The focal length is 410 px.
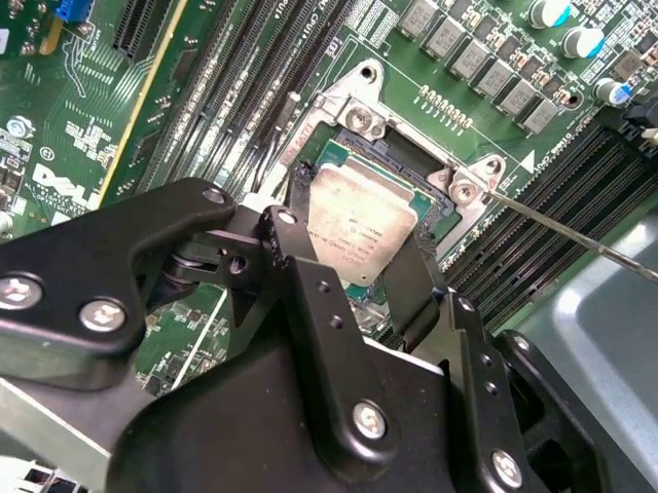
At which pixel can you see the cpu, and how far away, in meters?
(356, 216), 0.145 meters

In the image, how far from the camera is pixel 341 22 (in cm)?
12.2

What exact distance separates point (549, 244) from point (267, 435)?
0.459 feet

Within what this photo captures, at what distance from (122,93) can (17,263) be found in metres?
0.094

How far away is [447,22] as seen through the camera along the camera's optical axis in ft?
0.385

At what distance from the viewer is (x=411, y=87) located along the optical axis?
0.133m

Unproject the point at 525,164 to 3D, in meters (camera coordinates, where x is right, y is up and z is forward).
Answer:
(0.071, 0.029, 0.145)

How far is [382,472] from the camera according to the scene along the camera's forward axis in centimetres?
6.1

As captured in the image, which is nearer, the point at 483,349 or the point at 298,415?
the point at 298,415

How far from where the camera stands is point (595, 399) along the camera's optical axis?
0.453 feet

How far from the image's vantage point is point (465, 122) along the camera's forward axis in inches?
5.43

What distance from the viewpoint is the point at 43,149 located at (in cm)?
14.7

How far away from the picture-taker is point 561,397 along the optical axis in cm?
9.8

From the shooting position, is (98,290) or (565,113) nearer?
(98,290)

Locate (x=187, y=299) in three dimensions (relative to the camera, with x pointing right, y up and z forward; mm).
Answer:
(-62, -24, 179)

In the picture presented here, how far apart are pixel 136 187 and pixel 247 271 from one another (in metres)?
0.067

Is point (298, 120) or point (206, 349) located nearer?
point (298, 120)
